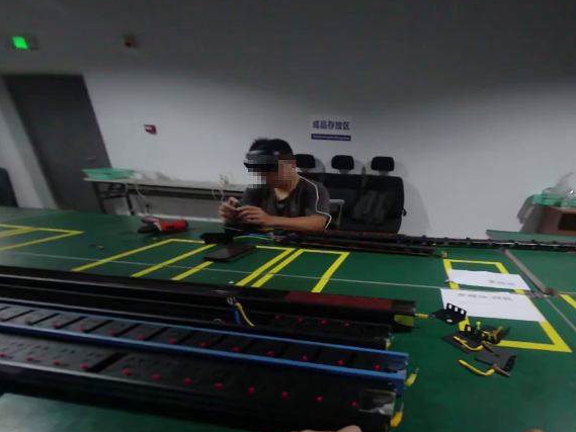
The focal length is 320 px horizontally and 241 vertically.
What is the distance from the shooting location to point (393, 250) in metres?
1.01

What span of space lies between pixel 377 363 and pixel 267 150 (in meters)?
1.32

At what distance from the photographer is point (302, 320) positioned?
537 mm

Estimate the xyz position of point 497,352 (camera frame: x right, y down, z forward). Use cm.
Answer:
(34.2, 30.1, 42.2)

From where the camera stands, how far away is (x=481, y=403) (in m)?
0.32

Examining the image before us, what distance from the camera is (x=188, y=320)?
1.916ft

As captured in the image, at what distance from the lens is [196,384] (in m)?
0.40

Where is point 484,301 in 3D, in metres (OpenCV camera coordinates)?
(0.442, 0.256, 0.609)

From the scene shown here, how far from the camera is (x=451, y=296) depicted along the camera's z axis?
655 mm

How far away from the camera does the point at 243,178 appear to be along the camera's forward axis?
11.973 feet

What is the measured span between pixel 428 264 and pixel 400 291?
0.829 feet

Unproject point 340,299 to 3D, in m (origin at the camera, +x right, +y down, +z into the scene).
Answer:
(0.100, 0.216, 0.597)

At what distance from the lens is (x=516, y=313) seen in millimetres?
544

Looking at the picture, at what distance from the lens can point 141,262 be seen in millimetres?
1051

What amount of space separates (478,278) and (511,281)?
90 mm
